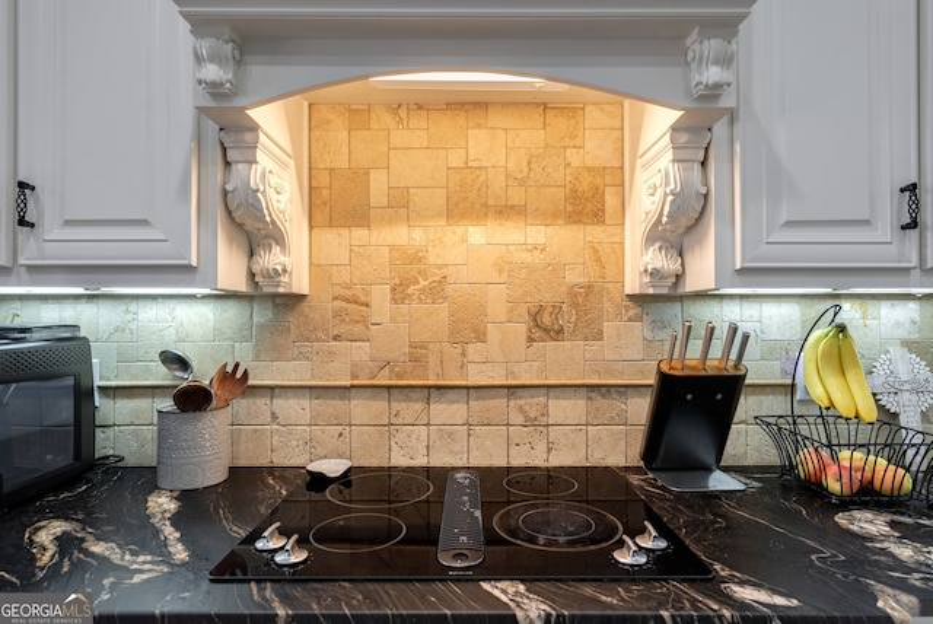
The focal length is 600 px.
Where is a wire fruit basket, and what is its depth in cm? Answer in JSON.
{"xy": [853, 457], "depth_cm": 92.3}
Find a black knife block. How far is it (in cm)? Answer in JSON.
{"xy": [691, 424], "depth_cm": 100.3}
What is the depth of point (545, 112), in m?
1.096
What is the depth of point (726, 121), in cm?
88.4
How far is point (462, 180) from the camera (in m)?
1.100
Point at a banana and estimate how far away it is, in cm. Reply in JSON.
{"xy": [856, 379], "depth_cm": 98.9}
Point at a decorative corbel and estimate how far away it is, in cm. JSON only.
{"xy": [261, 201], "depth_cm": 90.5}
